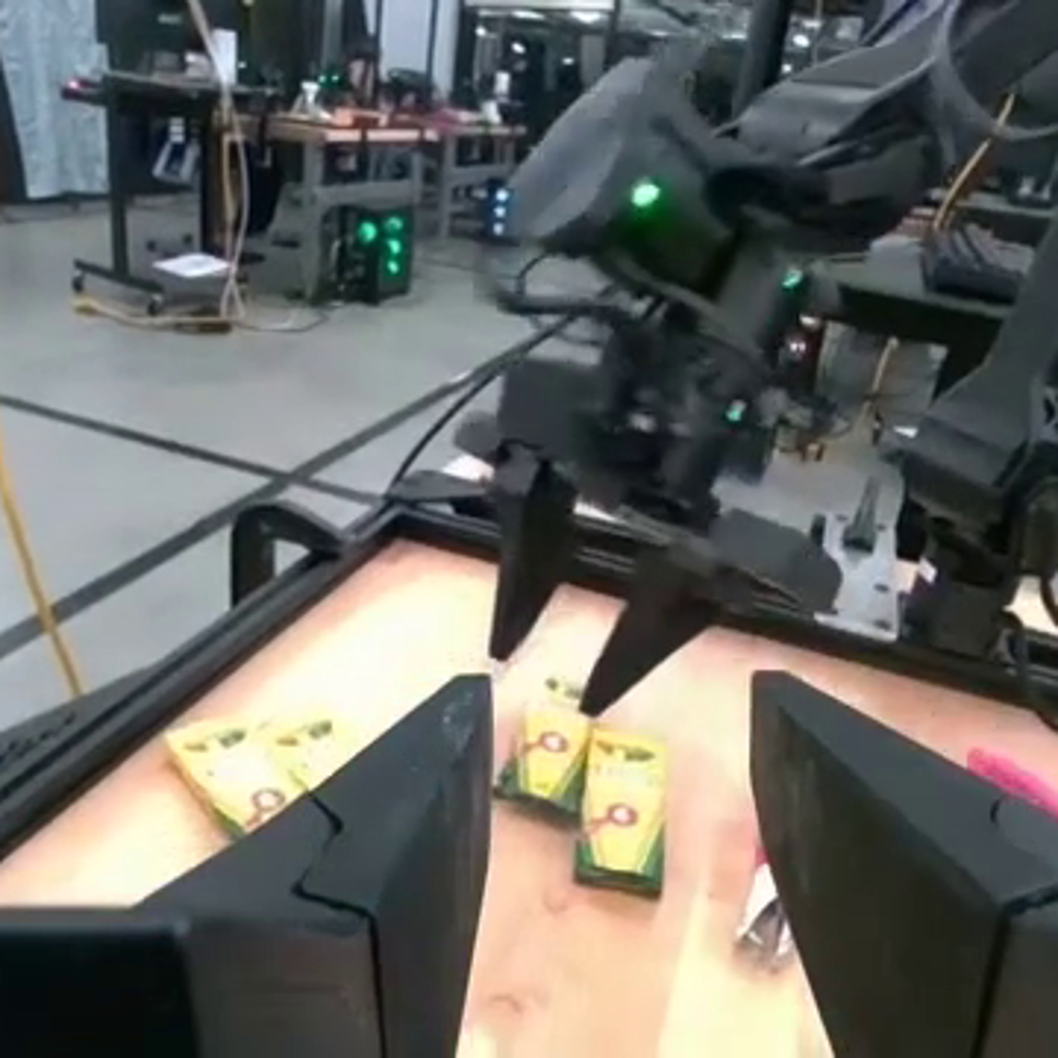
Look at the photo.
What's the minimum gripper opening that fits around the thin yellow-and-green crayon box seen at x=627, y=759?

38 millimetres

what is distance of the thin yellow-and-green crayon box seen at x=627, y=759 to the camera

458 millimetres

What's the distance to the yellow crayon pack seen at x=242, y=783 from the camera position?

400 millimetres

